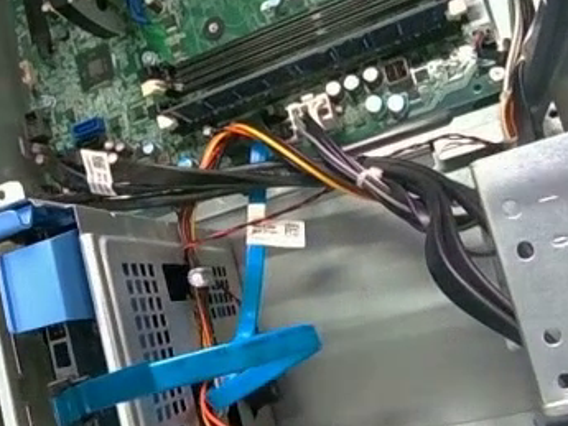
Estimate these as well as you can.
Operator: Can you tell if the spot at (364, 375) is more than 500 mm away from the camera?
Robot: no
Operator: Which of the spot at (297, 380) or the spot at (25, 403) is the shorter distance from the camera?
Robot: the spot at (25, 403)
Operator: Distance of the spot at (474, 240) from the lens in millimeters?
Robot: 240 mm
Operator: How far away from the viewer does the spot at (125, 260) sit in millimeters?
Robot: 228 mm
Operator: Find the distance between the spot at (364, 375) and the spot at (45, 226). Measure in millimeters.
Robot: 183 mm
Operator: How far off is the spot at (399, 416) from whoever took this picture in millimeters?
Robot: 320 mm
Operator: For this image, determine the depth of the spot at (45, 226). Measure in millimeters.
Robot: 208 mm
